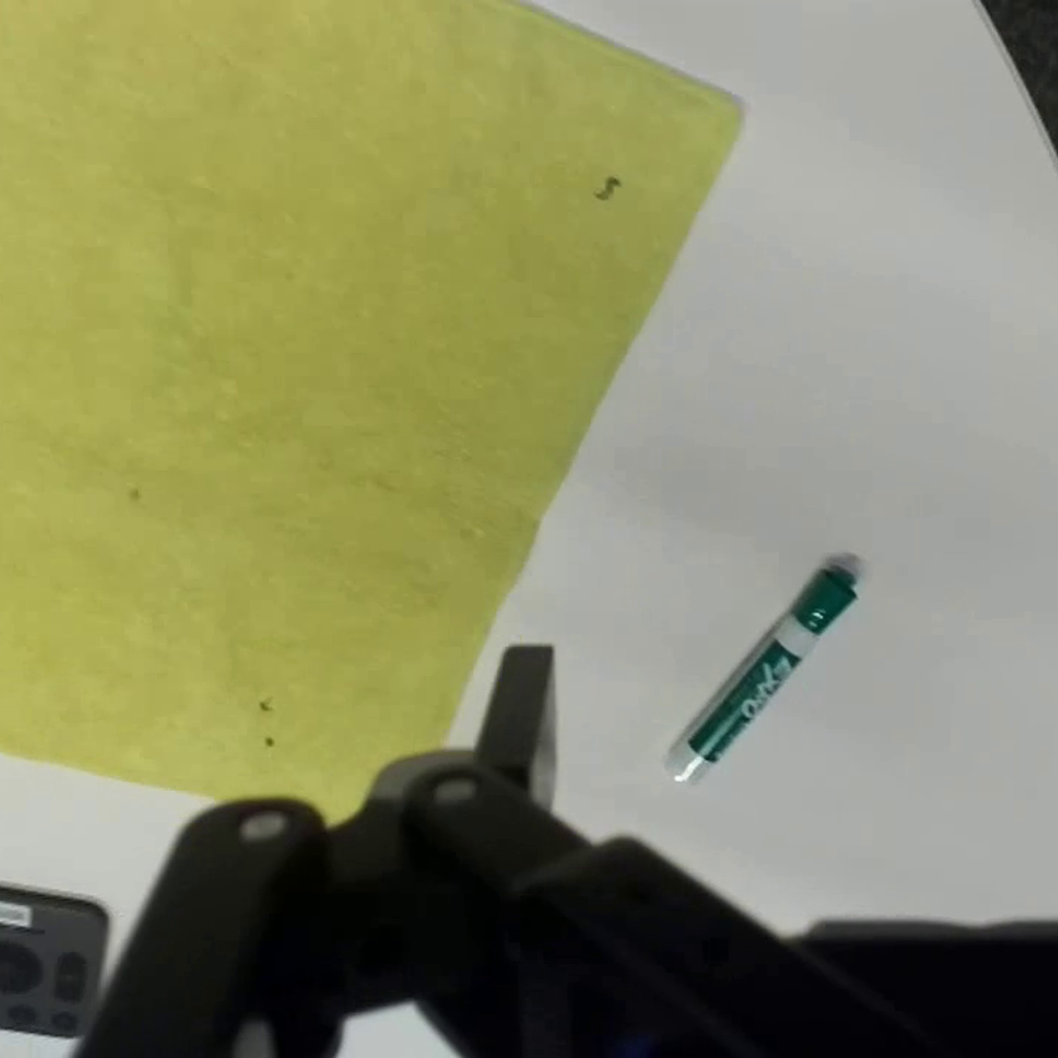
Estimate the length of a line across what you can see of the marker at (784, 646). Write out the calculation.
True size ≈ 13.2 cm
Edge pixels: (673, 779), (856, 562)
Size in pixels = √((856 - 673)² + (779 - 562)²) = 284 px
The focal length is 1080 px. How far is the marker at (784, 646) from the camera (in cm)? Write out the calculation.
Distance from the camera = focal length × true size / size in pixels = 1080 × 13.2 / 284 = 50.2 cm
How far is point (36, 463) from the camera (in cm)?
42.7
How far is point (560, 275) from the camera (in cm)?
40.8
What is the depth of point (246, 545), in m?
0.445
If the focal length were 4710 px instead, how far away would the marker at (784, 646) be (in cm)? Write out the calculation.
Distance from the camera = focal length × true size / size in pixels = 4710 × 13.2 / 284 = 218.9 cm
